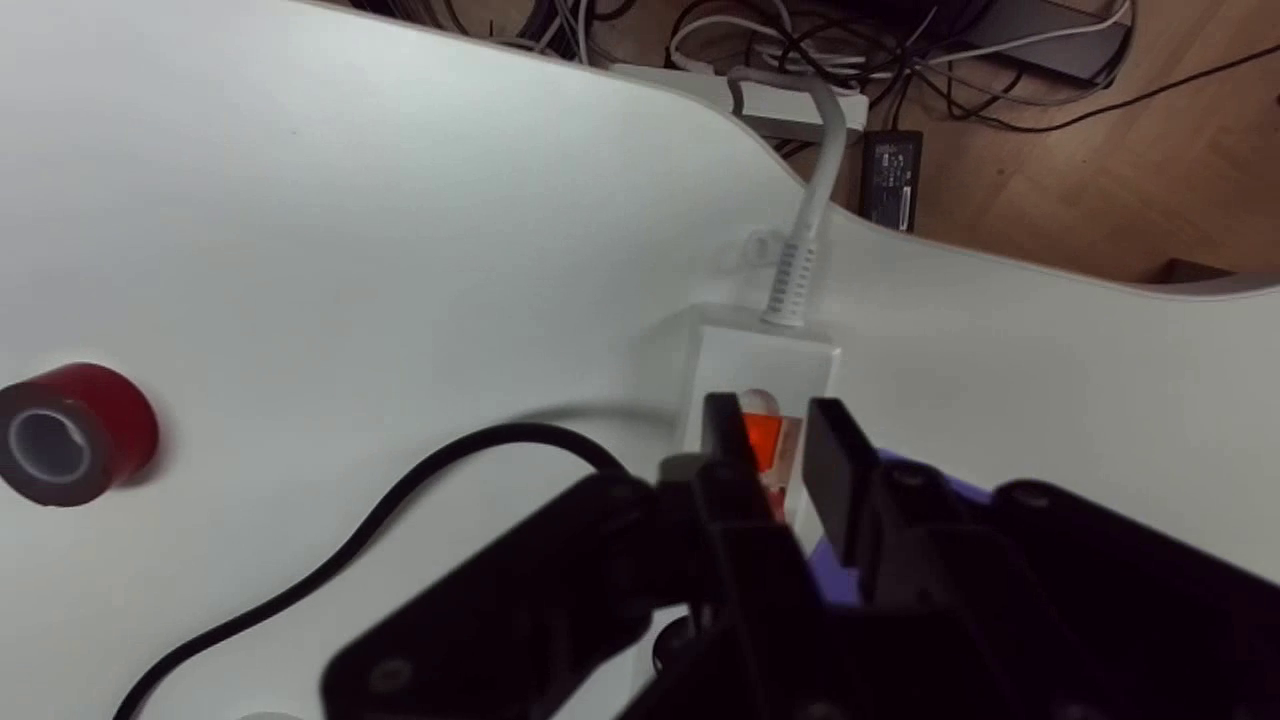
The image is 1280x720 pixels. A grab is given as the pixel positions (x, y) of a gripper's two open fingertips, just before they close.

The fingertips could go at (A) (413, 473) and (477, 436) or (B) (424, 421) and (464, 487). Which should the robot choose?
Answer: B

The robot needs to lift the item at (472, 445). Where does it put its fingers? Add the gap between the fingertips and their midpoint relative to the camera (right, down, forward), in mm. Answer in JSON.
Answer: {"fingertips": [[435, 416], [471, 483]], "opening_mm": 32, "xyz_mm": [-78, 35, 299]}

